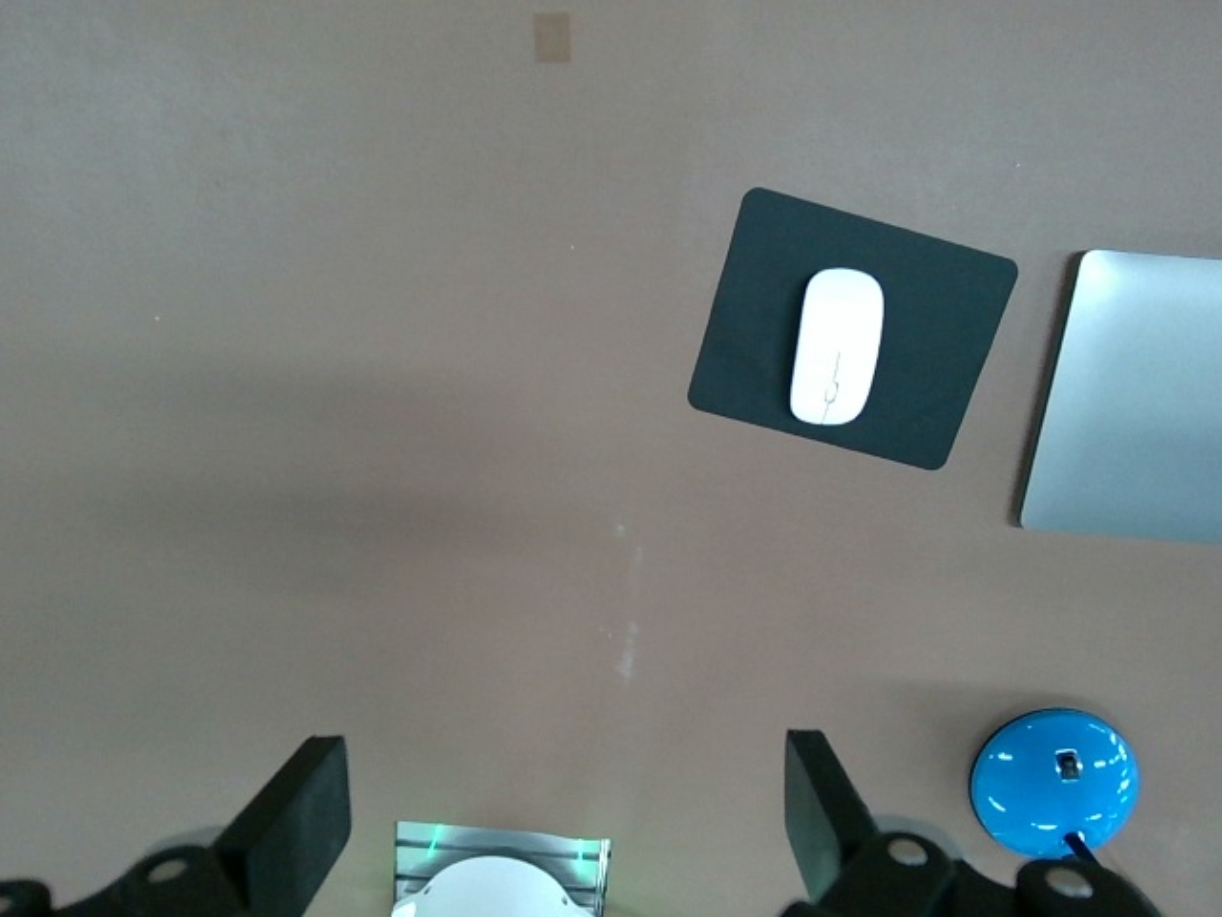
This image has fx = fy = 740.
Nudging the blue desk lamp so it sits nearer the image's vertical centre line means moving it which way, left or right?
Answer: left
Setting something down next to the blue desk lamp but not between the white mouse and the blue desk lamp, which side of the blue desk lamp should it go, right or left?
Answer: right
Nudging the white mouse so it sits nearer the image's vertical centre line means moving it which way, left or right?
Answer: left
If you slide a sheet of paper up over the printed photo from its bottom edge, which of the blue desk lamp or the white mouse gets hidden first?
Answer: the blue desk lamp
